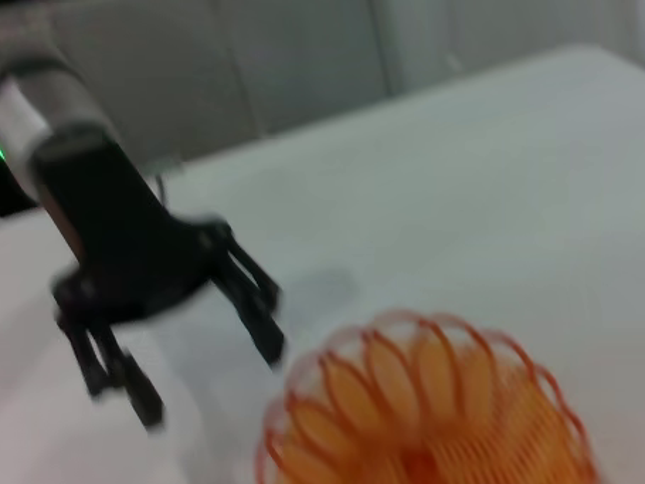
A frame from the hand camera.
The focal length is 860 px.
(1) What distance separates the surface at (352, 471) from the camera? Reply in plain English.
Solution: The camera is 0.405 m from the surface at (352, 471).
(2) Can you tell how far the surface at (430, 188) is from the camera? Reply in plain English.
Solution: The camera is 0.655 m from the surface at (430, 188).
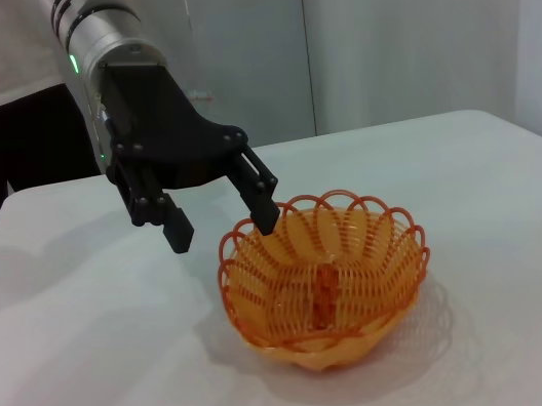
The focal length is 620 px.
(3) What distance separates the surface at (336, 73) from the camera? Reply in plain English.
Solution: The camera is 1.835 m from the surface at (336, 73).
(4) Can you tell how far the surface at (56, 357) is from the camera? Reply in plain English.
Solution: The camera is 0.424 m from the surface at (56, 357).
